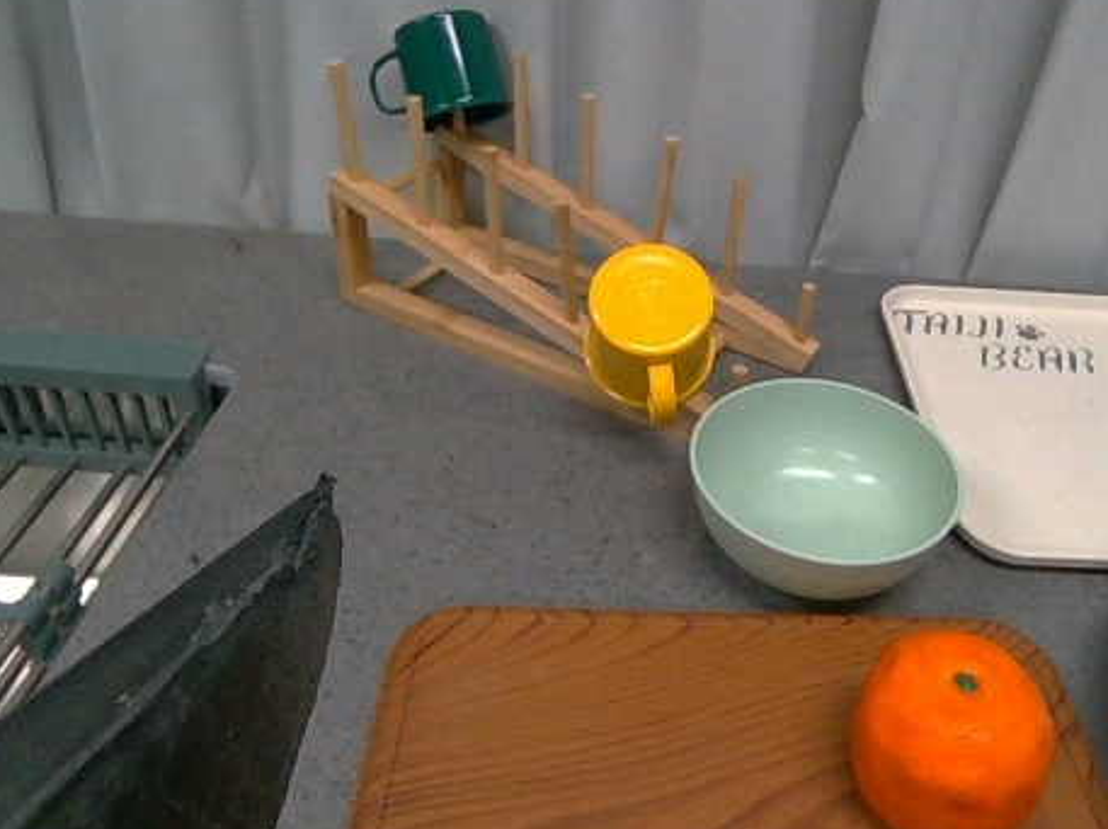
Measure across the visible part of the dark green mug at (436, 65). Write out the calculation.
True size ~ 7.4 cm
Opposite edges: (429, 16), (445, 123)
Size in pixels = sqrt((445 - 429)**2 + (123 - 16)**2) = 108 px
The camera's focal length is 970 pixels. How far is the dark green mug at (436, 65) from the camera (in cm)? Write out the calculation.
Depth = focal length * true size / size in pixels = 970 * 7.4 / 108 = 66.5 cm
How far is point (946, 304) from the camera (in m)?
0.743
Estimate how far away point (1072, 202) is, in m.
0.725
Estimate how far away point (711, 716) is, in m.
0.415
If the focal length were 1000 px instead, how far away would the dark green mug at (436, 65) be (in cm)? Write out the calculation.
Depth = focal length * true size / size in pixels = 1000 * 7.4 / 108 = 68.5 cm
